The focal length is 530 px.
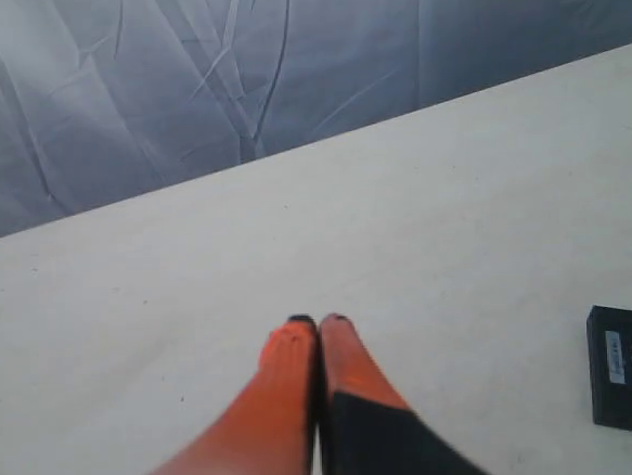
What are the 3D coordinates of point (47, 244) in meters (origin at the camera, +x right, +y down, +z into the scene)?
(-0.284, 0.007, 0.569)

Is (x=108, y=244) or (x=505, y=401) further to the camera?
(x=108, y=244)

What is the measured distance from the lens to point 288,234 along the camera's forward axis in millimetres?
538

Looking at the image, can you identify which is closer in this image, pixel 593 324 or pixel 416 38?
pixel 593 324

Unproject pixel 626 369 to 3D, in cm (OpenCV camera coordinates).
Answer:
(21.0, 8.9, 37.0)

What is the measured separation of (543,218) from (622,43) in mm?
527

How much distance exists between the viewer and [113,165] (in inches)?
28.81

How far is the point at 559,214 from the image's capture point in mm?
516

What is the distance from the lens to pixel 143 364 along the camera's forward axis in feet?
1.498

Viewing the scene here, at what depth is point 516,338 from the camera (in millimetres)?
434

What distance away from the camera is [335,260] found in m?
0.508

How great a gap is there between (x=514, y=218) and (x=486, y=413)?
0.203 m

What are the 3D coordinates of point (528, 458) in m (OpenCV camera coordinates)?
(0.144, 0.149, 0.374)

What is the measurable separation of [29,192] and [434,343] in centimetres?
56.5

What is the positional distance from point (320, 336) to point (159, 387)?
37.2 centimetres

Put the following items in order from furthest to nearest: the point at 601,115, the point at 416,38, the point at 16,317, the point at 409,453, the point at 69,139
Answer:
the point at 416,38, the point at 69,139, the point at 601,115, the point at 16,317, the point at 409,453

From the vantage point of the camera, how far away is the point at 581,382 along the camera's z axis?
1.325 feet

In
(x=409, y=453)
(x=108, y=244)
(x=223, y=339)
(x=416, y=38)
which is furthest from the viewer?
(x=416, y=38)

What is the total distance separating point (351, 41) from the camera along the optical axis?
28.33 inches

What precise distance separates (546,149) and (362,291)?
0.274 m

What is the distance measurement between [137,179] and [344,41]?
1.147 ft

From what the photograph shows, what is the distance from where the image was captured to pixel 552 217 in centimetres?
51.5

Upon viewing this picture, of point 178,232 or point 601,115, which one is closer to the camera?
point 178,232
